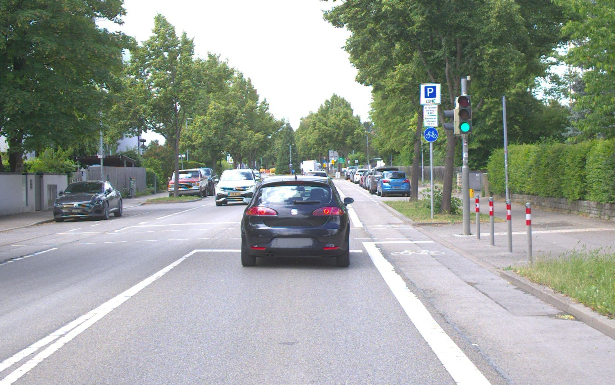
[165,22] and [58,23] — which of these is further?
[165,22]

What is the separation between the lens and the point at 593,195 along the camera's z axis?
30.7 metres

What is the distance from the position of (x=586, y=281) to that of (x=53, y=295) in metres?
6.67

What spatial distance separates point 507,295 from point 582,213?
19.2 metres

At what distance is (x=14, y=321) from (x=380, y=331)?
12.8ft

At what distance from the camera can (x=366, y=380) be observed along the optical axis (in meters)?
8.21

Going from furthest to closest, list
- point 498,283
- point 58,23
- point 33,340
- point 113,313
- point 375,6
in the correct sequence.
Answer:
point 58,23 > point 375,6 > point 498,283 > point 113,313 > point 33,340

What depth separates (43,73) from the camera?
4197 cm

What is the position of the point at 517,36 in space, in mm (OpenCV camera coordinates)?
(6034, -4286, 31251)

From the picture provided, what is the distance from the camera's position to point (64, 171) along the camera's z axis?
49.9 m

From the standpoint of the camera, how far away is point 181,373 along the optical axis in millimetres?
8436

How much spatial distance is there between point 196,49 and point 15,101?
73.0 feet

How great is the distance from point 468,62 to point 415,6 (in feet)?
7.96

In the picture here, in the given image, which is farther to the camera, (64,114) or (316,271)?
(64,114)

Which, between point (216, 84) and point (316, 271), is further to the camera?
point (216, 84)

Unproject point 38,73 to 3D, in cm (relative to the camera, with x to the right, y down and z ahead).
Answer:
(-1017, -433, 4177)

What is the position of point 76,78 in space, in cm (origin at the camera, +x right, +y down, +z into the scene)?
(-921, -438, 4414)

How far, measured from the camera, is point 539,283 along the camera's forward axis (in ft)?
46.0

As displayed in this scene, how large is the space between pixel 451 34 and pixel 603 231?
8.91m

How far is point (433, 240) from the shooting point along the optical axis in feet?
80.5

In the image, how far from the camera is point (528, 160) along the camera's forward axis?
4078cm

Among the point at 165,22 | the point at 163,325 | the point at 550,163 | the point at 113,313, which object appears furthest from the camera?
the point at 165,22

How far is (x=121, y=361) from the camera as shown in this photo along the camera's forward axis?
8898 millimetres
